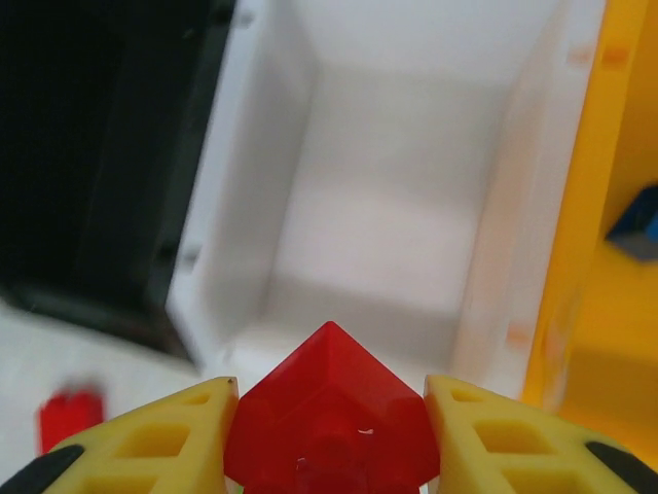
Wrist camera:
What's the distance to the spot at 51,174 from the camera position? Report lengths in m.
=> 0.211 metres.
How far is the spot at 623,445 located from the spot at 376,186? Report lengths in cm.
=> 16.3 centimetres.
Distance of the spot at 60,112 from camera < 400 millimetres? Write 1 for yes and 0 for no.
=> 1
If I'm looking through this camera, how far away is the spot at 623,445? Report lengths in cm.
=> 18.0 centimetres.
